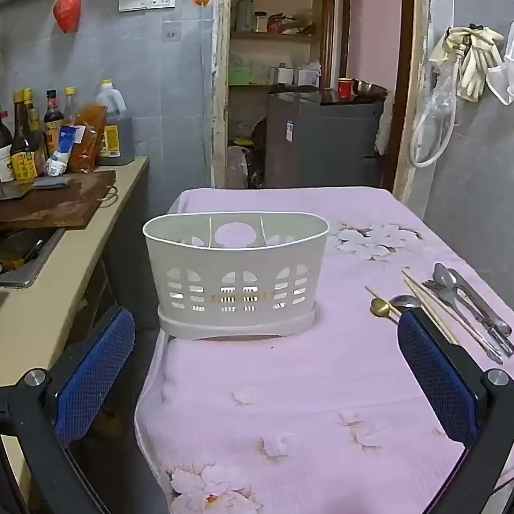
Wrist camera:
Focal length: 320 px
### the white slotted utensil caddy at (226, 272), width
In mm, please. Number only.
172

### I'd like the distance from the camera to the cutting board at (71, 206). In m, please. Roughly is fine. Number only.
0.54

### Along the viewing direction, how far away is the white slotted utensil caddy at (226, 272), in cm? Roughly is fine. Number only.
30

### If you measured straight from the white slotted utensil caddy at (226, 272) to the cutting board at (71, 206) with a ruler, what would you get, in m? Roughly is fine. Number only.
0.42

